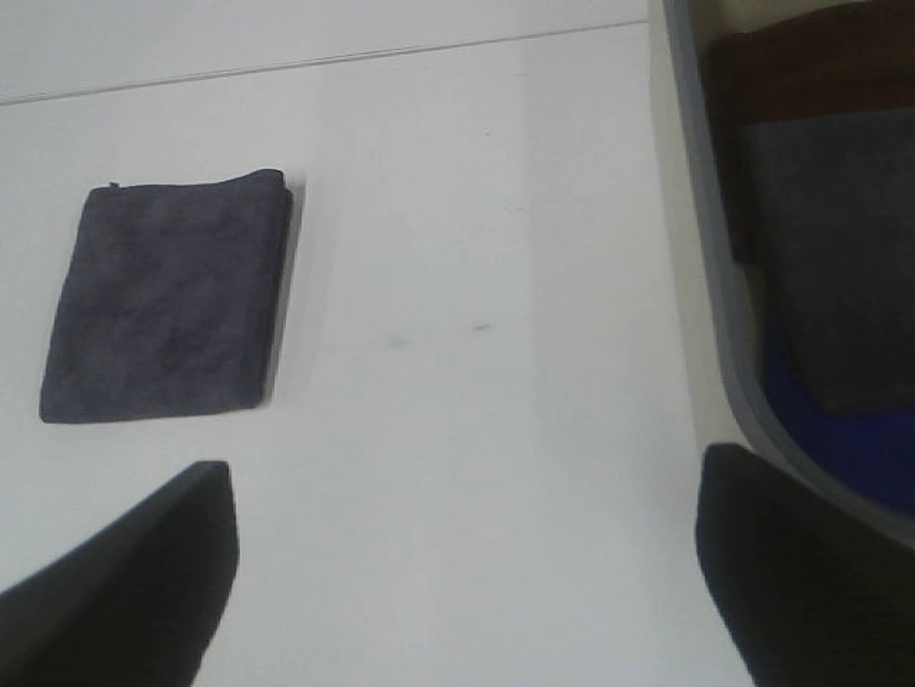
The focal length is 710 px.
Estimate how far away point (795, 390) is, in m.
0.392
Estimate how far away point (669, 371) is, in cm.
42.1
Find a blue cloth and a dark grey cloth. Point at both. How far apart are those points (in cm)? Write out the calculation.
Blue cloth: pixel (865, 450), depth ≈ 37.2 cm
Dark grey cloth: pixel (163, 325), depth ≈ 47.4 cm
Offset in the image plane ≈ 40.9 cm
Depth offset = 47.4 - 37.2 = 10.2 cm
Total distance = sqrt(offset in the image plane^2 + depth offset^2) = sqrt(40.9^2 + 10.2^2) = 42.2 cm
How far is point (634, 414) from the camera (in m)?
0.415
